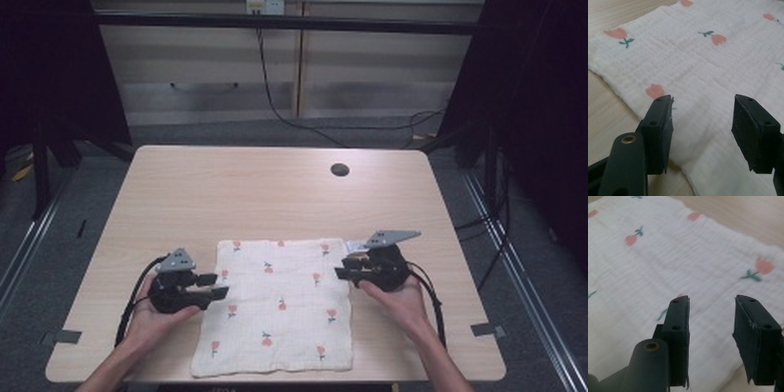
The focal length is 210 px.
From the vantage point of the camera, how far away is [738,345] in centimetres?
9.6

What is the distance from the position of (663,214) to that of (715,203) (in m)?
0.06

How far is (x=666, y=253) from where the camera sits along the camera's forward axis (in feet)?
0.68

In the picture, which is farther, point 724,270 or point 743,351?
point 724,270

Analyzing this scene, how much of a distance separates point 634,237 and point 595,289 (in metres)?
0.07

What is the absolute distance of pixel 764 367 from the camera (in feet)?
0.25

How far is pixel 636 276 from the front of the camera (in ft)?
0.65

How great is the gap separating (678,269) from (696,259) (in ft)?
0.07

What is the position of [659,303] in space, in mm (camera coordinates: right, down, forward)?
(-22, 8, 175)

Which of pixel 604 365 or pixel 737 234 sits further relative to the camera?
pixel 737 234

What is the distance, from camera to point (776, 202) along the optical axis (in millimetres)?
216

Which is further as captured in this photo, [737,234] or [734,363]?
[737,234]

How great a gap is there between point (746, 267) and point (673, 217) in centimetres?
10.9

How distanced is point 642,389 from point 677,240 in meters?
0.18

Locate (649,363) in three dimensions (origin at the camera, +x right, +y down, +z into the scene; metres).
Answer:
(-0.011, 0.021, 0.061)

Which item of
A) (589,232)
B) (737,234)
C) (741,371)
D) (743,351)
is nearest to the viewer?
(743,351)

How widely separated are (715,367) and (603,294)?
12.1 centimetres

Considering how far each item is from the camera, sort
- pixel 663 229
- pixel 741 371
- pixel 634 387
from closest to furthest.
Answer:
1. pixel 634 387
2. pixel 741 371
3. pixel 663 229

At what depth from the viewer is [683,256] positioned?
199 mm

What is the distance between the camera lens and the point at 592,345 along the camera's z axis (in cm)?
16.5

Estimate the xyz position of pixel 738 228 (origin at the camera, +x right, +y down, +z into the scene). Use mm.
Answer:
(53, -65, 205)

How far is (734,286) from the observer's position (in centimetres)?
16.9

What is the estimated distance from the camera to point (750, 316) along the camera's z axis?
83 mm
